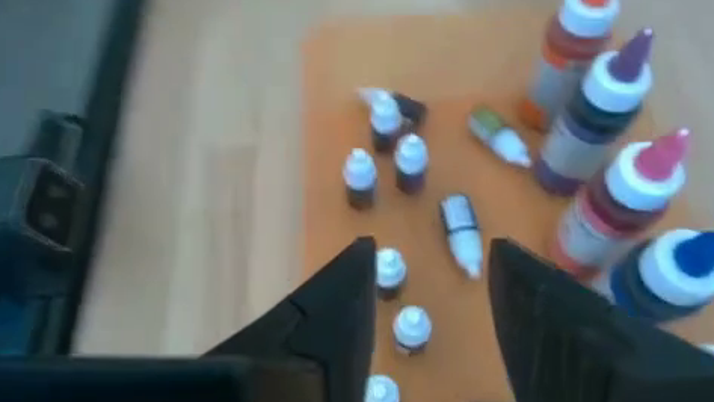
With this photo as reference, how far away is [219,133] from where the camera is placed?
1.114 ft

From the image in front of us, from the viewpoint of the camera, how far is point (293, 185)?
1.040 feet

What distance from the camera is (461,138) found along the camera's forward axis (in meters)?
0.33

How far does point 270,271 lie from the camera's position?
0.954 ft

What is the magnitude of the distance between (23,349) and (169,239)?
0.299 ft

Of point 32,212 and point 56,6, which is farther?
point 56,6

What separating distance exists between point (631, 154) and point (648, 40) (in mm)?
58

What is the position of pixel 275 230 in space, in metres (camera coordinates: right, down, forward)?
(-0.049, 0.018, 0.303)

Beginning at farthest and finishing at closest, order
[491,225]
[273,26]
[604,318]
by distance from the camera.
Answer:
1. [273,26]
2. [491,225]
3. [604,318]

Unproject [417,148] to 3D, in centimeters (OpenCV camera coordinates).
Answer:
(3.5, -3.0, 27.9)

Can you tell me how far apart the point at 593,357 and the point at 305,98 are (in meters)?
0.31

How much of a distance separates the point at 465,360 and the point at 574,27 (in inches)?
7.42

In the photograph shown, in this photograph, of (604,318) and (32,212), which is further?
(32,212)

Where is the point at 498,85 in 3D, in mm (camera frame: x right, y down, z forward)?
(102, -83, 345)

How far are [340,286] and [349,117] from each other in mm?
268

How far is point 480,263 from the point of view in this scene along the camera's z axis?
279 millimetres

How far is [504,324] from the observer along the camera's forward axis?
0.09 m

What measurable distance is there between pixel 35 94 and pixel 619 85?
38.3cm

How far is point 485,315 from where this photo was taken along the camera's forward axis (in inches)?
10.66

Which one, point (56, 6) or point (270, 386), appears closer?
point (270, 386)

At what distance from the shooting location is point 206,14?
0.40 m

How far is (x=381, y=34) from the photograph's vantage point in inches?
14.63

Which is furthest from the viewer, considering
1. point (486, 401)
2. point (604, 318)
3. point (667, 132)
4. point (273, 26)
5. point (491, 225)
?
point (273, 26)
